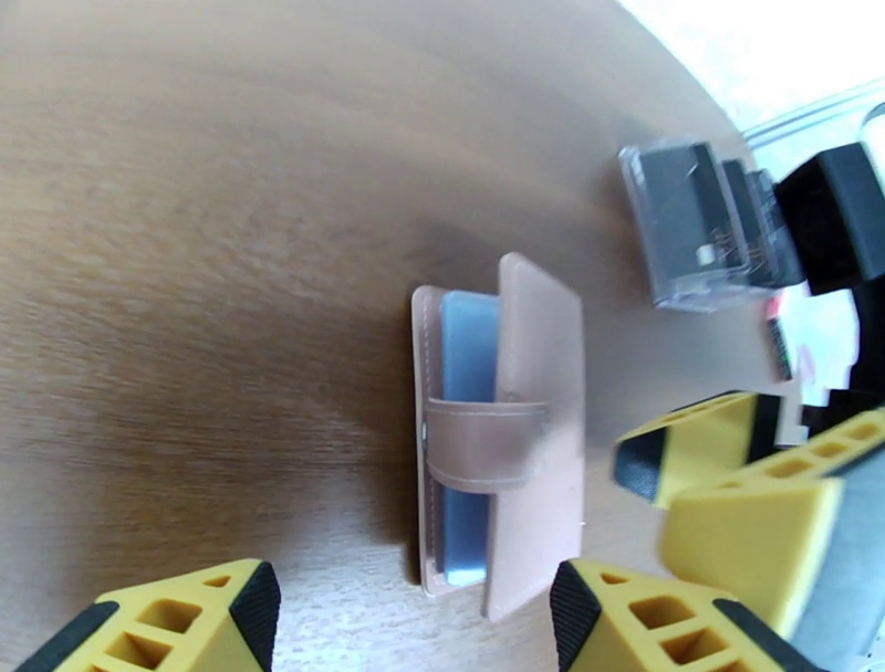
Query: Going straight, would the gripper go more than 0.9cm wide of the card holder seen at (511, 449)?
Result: Yes
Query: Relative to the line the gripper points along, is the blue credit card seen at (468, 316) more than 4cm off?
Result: No
